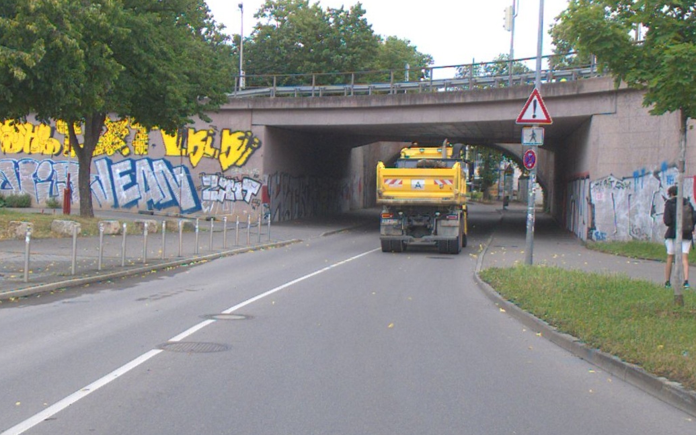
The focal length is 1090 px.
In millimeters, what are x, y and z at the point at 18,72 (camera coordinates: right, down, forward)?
(-8498, -3574, 27485)

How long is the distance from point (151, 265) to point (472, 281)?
7086 mm

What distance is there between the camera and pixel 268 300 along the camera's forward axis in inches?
687

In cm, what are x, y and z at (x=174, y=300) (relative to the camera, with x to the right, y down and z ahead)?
(-272, 125, 1694)

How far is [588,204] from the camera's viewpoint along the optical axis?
130 feet

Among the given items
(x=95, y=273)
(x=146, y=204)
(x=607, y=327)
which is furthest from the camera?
(x=146, y=204)

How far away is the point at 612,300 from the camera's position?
15.7 m

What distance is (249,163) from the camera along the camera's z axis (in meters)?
50.7

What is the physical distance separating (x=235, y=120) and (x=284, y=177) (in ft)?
16.9

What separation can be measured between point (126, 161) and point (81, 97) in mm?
20322

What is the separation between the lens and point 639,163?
3695cm

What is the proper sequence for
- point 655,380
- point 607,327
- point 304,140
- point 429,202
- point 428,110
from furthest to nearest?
point 304,140, point 428,110, point 429,202, point 607,327, point 655,380

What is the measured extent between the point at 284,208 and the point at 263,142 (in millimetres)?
5903

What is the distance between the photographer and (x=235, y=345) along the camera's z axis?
39.4 ft

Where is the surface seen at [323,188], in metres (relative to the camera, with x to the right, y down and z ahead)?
(-1.54, -1.70, 66.27)

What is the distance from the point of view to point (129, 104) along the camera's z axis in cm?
3616

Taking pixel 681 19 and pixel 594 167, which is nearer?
pixel 681 19

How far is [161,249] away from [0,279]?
1186 centimetres

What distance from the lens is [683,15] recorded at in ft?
45.6

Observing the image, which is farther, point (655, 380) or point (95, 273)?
point (95, 273)

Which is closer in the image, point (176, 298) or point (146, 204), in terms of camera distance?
point (176, 298)

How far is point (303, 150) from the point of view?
60028 mm

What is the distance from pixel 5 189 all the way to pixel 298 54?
30.3 m
